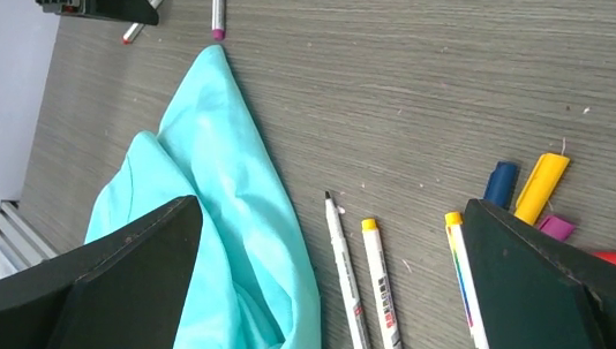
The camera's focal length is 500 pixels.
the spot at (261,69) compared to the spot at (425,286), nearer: The spot at (425,286)
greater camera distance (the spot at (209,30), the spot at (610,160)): The spot at (209,30)
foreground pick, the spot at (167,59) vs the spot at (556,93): The spot at (556,93)
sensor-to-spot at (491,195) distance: 267 millimeters
